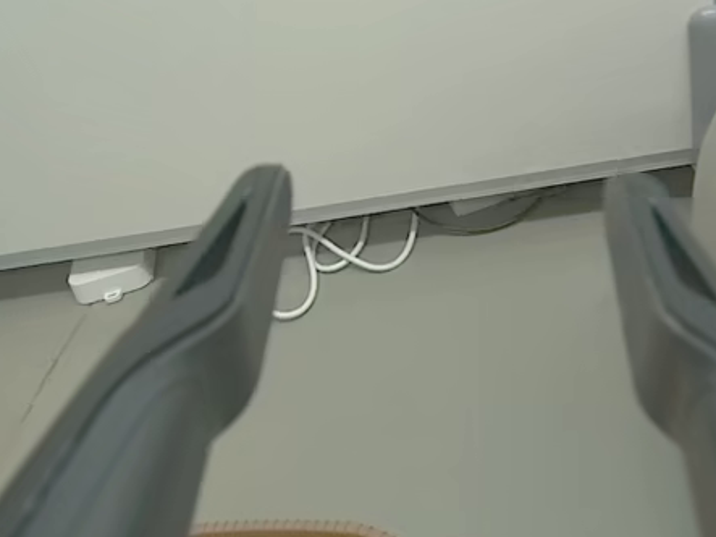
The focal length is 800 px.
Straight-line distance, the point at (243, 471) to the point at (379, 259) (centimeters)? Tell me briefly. Around 28.4cm.
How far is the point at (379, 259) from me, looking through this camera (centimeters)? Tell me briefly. 91.9cm or so.
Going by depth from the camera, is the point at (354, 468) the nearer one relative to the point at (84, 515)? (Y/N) N
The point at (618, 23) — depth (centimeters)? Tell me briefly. 71.3cm from the camera.
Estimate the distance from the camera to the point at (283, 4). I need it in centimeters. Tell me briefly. 73.6cm from the camera.
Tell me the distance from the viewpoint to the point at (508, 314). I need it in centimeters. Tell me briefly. Its depth is about 80.5cm.
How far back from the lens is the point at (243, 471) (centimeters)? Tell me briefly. The point at (243, 471) sits about 74.7cm away.
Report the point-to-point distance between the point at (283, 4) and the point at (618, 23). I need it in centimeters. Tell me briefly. Around 32.4cm.
